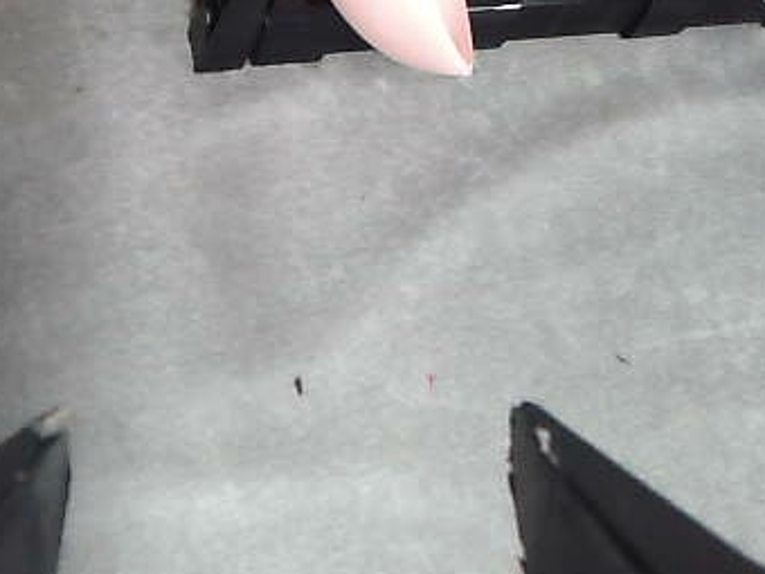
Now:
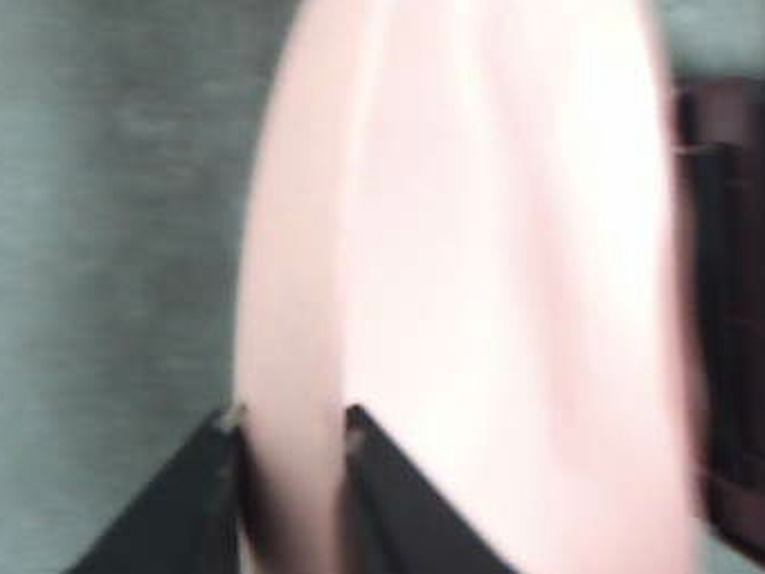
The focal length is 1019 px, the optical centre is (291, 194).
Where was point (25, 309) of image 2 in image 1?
out of view
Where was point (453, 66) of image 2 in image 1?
out of view
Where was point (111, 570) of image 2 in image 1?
on the gripper
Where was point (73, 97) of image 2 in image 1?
out of view
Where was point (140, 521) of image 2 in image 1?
on the gripper
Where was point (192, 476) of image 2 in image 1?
on the gripper
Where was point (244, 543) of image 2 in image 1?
on the gripper
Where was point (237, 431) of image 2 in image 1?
on the gripper
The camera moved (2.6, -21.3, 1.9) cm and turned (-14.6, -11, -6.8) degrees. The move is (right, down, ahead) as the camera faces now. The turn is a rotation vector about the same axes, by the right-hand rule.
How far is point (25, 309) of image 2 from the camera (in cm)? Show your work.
In image 1: out of view, so can't triangulate
Depth by eye: about 27.3 cm
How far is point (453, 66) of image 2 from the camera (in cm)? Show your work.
In image 1: out of view, so can't triangulate
Depth by eye: about 19.1 cm
